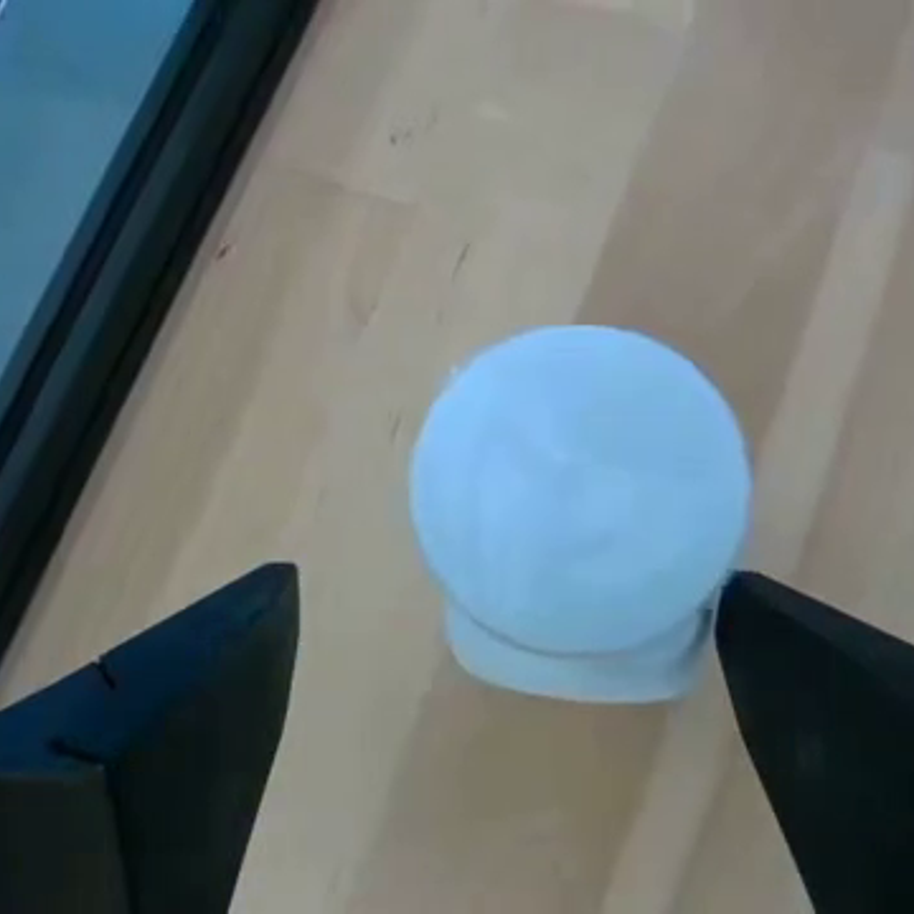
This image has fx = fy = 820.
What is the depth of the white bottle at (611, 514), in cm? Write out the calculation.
Physical size ≈ 3.8 cm
Edges: (412, 514), (747, 514)
Size in pixels = 747 - 412 = 335 px
Depth = focal length * physical size / size in pixels = 820 * 3.8 / 335 = 9.3 cm
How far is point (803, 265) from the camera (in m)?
0.181
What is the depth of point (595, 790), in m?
0.164
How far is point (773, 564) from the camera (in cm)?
16.7
